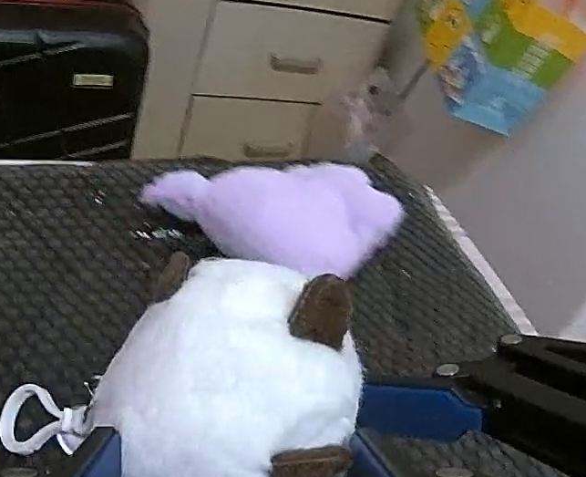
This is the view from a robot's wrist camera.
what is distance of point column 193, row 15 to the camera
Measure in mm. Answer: 1061
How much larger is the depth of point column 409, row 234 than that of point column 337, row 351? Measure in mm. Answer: 220
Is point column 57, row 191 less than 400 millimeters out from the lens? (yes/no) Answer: Yes
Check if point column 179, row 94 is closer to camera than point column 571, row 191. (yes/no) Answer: No
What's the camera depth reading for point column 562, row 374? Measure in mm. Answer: 185
